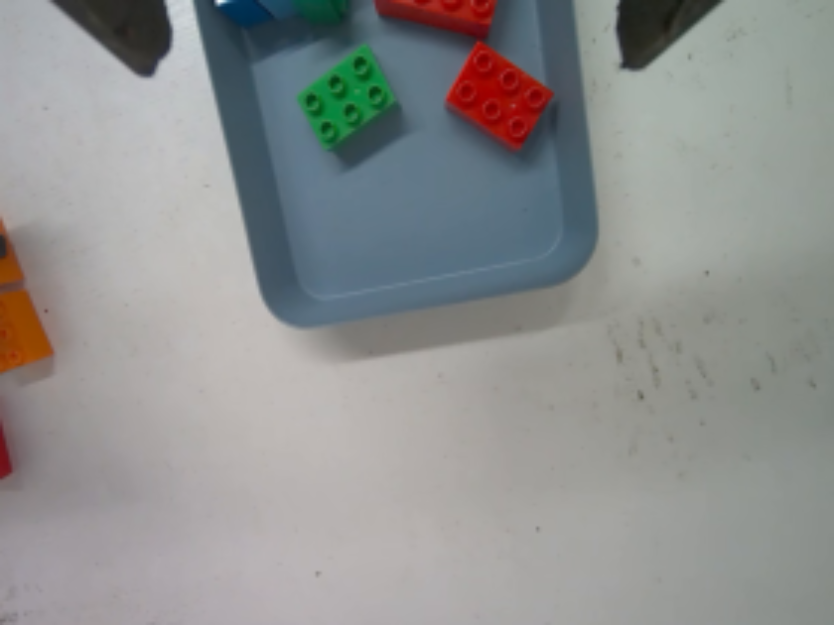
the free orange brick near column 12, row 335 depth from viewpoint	31.4 cm
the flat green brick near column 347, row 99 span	4.7 cm
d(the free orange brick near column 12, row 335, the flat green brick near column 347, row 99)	27.6 cm
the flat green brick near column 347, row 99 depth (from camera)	25.1 cm
